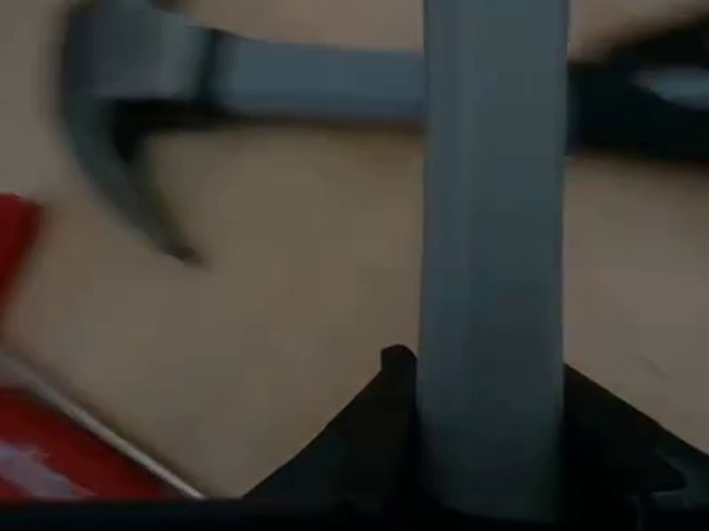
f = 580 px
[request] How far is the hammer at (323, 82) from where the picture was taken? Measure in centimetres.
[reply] Approx. 16.1 centimetres
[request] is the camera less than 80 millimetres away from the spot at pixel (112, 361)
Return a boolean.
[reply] False
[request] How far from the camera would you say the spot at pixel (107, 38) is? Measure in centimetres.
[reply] Approx. 17.7 centimetres
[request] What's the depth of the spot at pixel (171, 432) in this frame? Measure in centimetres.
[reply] Approx. 16.3 centimetres
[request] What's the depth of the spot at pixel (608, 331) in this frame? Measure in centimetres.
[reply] Approx. 14.7 centimetres
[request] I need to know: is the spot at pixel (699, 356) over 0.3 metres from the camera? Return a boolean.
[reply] False
